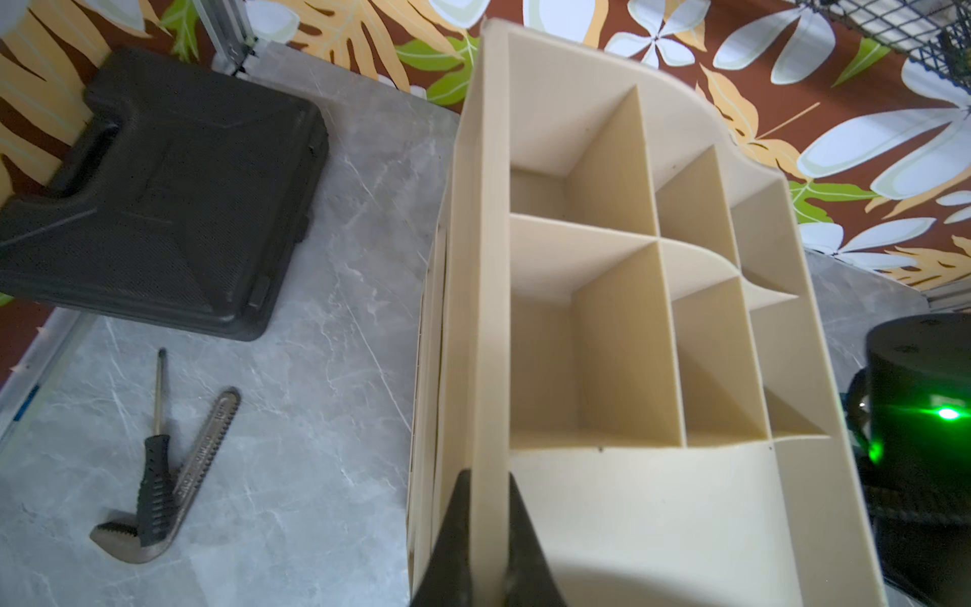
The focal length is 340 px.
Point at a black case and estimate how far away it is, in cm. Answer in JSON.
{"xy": [163, 226], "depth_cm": 27.9}
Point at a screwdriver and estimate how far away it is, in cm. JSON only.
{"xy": [157, 500], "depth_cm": 25.9}
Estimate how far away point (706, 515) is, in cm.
14.7
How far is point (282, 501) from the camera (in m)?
0.29
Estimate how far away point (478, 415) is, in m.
0.07
